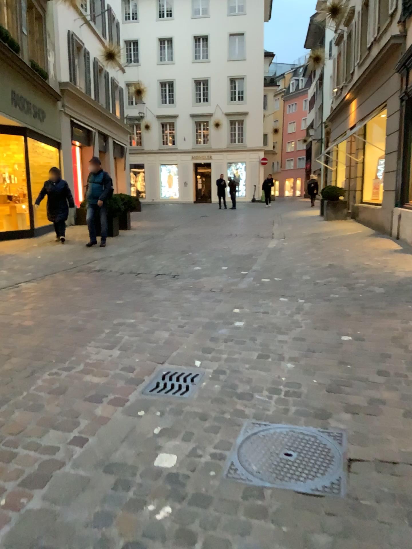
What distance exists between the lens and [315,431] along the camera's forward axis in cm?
224

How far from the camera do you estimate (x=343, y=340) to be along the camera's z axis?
11.3 ft

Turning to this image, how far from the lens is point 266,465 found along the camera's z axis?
6.50 ft

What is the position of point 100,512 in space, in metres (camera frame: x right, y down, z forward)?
(-0.40, 0.93, 1.73)

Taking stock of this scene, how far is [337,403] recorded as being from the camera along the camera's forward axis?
2502 millimetres

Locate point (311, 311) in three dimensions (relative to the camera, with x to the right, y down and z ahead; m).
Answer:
(0.98, 0.39, 4.23)

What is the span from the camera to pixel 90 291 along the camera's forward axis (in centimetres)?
495

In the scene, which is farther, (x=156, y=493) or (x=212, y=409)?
(x=212, y=409)

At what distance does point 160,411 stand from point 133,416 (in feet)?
0.50

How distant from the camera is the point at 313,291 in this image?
4.88 metres

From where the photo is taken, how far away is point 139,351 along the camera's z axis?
10.8 ft

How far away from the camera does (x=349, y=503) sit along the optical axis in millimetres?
1718

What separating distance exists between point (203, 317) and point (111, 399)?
157 centimetres

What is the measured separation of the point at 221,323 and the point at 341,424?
1.73 m

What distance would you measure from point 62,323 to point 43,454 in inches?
75.9

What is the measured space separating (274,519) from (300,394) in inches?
40.2

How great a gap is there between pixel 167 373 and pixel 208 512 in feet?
4.27

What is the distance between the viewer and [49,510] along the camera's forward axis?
1750 millimetres

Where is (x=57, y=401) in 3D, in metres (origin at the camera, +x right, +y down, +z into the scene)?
(-0.83, 0.75, 2.58)
